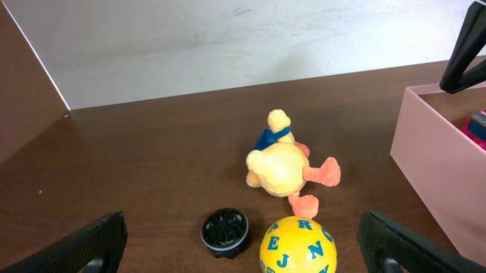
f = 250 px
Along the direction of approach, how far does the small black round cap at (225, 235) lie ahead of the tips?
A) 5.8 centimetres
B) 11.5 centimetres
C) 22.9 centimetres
B

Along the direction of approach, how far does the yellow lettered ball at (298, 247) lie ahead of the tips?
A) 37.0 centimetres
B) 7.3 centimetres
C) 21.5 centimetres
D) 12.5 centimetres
B

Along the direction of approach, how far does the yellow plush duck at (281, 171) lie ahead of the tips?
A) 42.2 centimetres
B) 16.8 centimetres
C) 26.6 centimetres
B

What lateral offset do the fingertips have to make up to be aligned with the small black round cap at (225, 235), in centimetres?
left: 1.9 centimetres

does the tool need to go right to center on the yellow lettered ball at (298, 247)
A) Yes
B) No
A

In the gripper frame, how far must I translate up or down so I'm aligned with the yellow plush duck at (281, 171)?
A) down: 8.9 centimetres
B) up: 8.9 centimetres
A

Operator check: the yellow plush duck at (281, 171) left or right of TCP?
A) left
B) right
B

